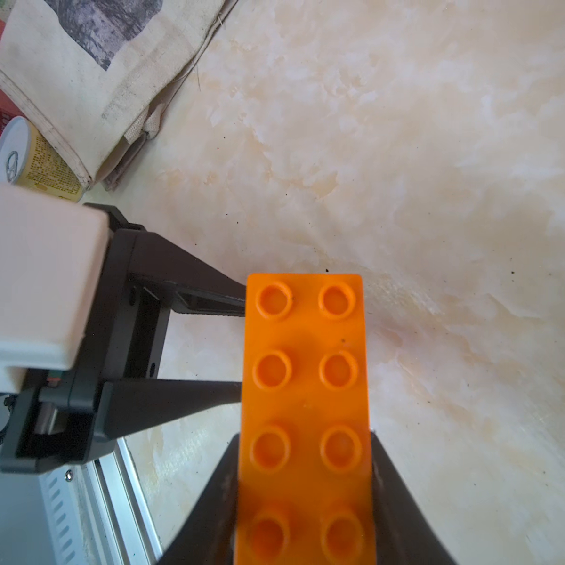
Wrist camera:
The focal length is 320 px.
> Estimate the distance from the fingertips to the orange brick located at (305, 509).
~3 centimetres
